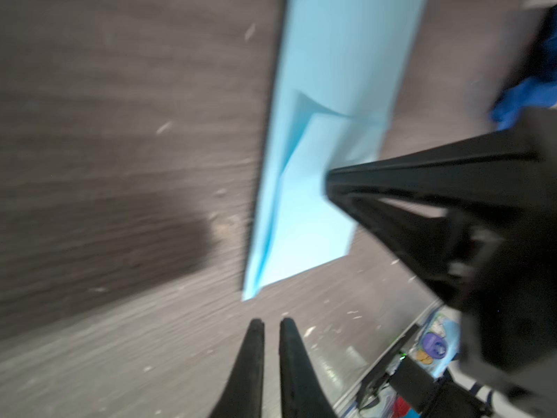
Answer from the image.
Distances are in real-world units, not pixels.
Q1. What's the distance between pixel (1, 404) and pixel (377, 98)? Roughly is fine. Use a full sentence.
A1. As the crow flies, pixel (1, 404) to pixel (377, 98) is 8 inches.

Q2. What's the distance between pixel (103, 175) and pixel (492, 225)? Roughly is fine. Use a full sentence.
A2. As the crow flies, pixel (103, 175) to pixel (492, 225) is 5 inches.

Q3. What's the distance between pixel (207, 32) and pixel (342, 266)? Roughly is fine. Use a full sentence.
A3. As the crow flies, pixel (207, 32) to pixel (342, 266) is 7 inches.

